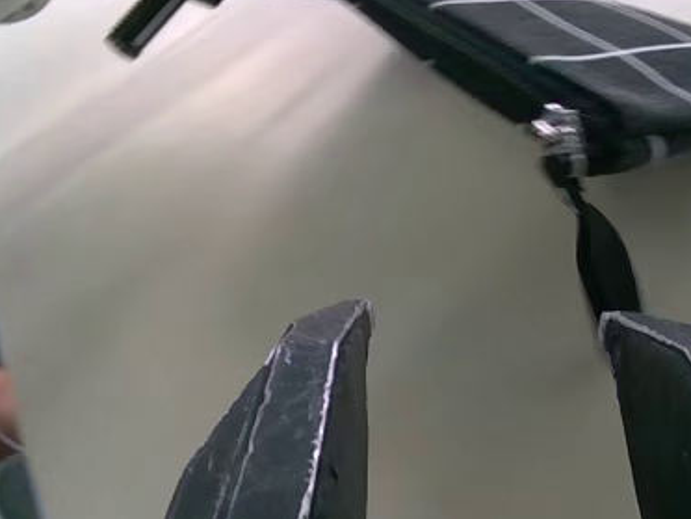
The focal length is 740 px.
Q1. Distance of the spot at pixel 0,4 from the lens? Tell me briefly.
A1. The depth of the spot at pixel 0,4 is 13.8 inches.

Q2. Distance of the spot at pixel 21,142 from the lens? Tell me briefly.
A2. The depth of the spot at pixel 21,142 is 16.8 inches.

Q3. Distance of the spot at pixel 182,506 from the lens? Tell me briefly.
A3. The depth of the spot at pixel 182,506 is 2.5 inches.

